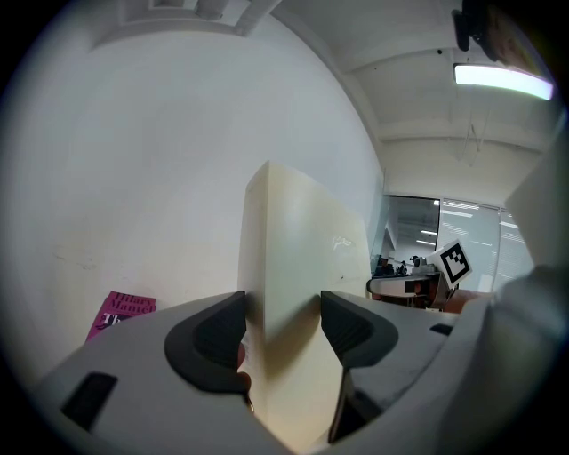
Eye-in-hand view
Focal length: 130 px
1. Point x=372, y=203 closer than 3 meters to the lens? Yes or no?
yes
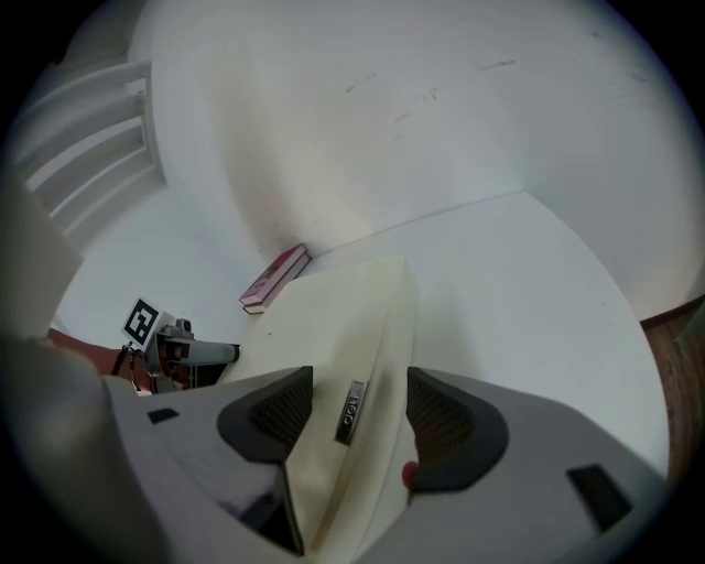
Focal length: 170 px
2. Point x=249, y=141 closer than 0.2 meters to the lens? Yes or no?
no
